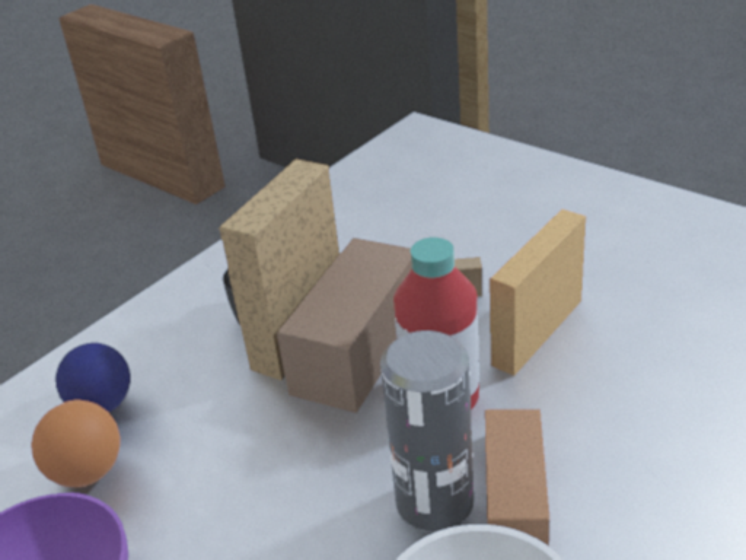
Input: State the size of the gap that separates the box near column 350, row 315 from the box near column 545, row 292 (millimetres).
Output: 78
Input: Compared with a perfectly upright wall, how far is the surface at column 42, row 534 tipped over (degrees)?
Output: 43
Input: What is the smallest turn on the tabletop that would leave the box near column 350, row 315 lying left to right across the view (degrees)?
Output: 66
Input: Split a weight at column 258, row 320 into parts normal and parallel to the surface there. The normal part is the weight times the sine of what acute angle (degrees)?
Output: 0
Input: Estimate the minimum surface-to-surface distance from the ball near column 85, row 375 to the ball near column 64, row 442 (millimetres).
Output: 13
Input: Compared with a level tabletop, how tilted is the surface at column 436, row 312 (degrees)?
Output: 58
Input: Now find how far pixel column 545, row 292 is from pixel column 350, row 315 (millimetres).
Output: 153
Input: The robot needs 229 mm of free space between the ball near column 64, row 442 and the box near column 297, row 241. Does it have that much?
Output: nope
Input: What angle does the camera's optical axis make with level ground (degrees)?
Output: 36
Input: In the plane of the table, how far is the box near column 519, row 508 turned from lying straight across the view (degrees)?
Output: 86
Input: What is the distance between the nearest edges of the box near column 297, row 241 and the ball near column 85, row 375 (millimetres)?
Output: 91
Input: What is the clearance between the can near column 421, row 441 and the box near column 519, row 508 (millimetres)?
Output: 8
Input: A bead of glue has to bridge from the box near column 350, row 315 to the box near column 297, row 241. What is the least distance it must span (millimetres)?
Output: 6
